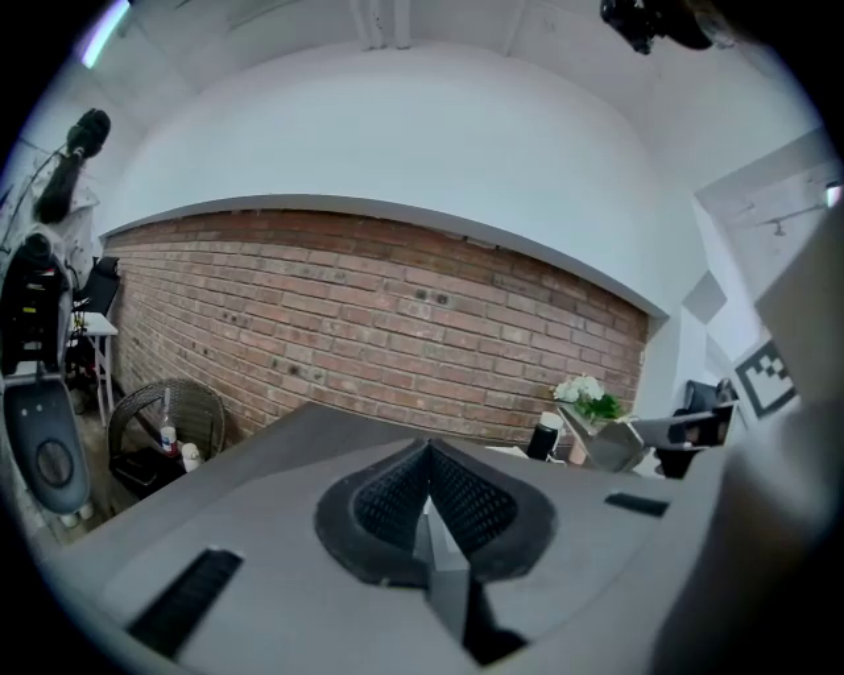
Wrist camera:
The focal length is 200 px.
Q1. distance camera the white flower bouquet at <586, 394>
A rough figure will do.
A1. 20 inches

